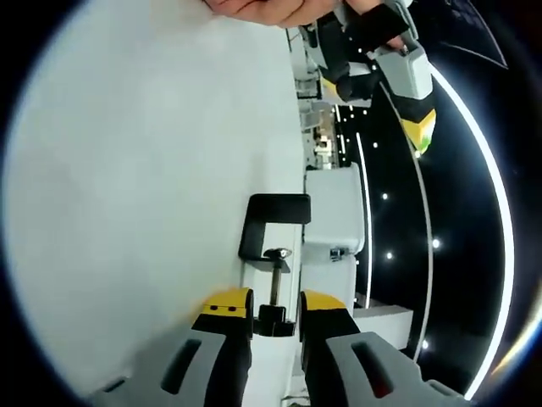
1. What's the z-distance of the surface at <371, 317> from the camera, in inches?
80.4 inches
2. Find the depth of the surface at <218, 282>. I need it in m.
0.099 meters
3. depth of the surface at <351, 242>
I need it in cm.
71.7 centimeters
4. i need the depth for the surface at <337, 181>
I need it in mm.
819 millimeters
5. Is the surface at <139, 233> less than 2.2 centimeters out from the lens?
No
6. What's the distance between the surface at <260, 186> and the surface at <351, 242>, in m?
0.652 meters
